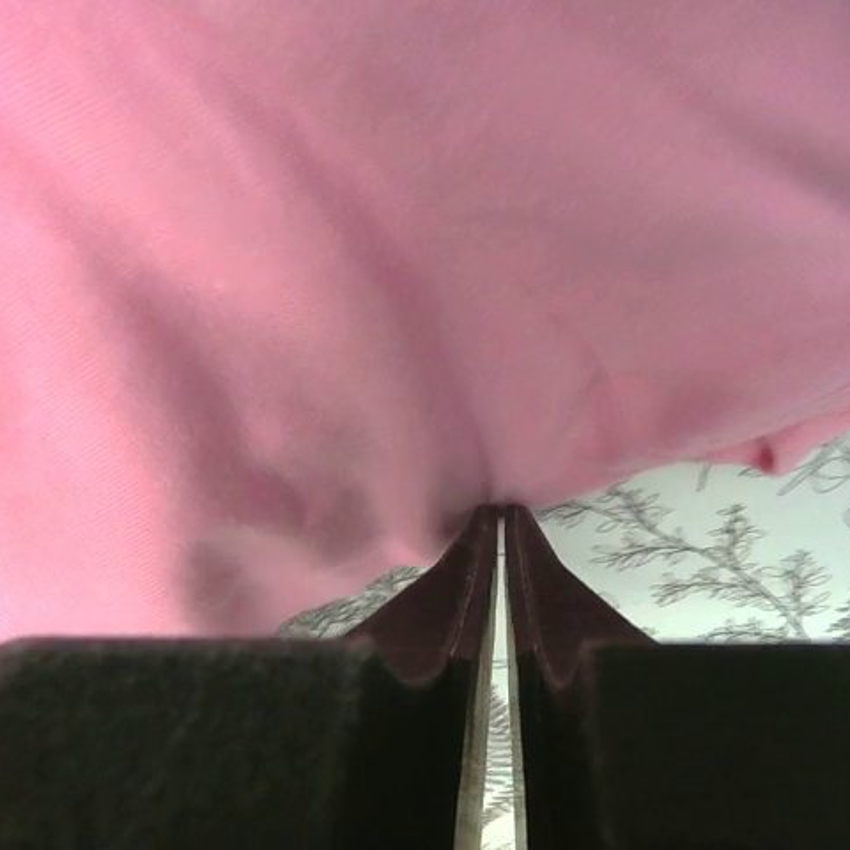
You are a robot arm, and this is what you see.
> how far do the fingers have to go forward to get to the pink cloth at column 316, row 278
12 mm
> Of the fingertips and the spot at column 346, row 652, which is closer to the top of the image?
the fingertips
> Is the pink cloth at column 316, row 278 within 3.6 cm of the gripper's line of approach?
no
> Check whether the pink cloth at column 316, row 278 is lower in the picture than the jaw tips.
no
